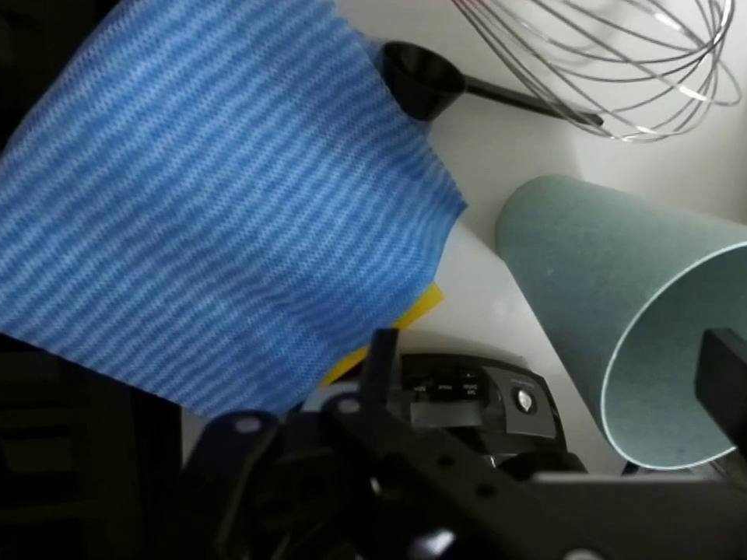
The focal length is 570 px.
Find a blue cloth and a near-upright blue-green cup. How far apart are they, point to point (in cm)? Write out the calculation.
Blue cloth: at (217, 204), depth ≈ 20.2 cm
Near-upright blue-green cup: at (639, 273), depth ≈ 16.9 cm
Offset in the image plane ≈ 14.0 cm
Depth offset = 20.2 - 16.9 = 3.3 cm
Straight-line distance = √(offset in the image plane² + depth offset²) = √(14.0² + 3.3²) = 14.4 cm
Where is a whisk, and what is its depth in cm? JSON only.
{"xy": [615, 59], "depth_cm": 25.9}
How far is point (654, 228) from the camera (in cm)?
18.3
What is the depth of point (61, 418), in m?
0.235
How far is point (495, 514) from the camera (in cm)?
7.9
